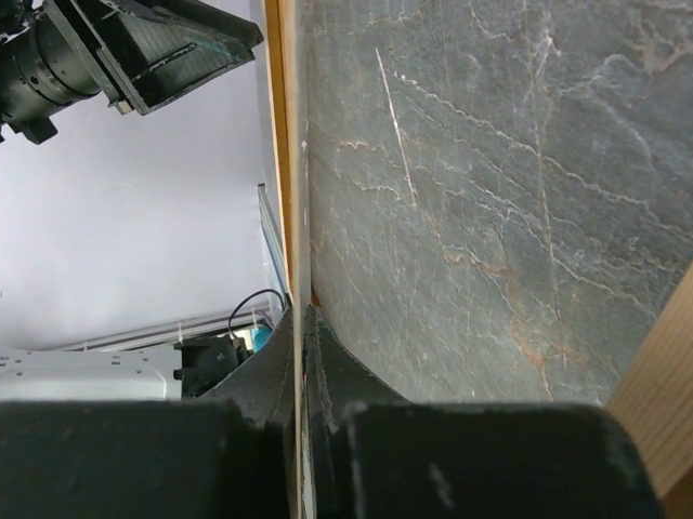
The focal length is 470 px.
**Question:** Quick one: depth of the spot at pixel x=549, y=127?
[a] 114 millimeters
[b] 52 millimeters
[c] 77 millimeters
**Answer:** [a]

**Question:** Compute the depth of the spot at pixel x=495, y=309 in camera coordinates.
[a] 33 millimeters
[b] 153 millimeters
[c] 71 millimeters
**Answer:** [b]

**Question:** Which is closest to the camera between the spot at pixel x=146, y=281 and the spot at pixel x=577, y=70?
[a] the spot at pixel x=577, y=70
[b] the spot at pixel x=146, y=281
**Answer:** [a]

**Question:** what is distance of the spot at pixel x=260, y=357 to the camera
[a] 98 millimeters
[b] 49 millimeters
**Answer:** [a]

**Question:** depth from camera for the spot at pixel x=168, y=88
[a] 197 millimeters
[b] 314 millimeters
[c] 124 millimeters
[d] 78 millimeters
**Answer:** [b]

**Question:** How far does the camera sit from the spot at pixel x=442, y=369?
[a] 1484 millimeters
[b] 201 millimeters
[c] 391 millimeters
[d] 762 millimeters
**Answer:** [b]

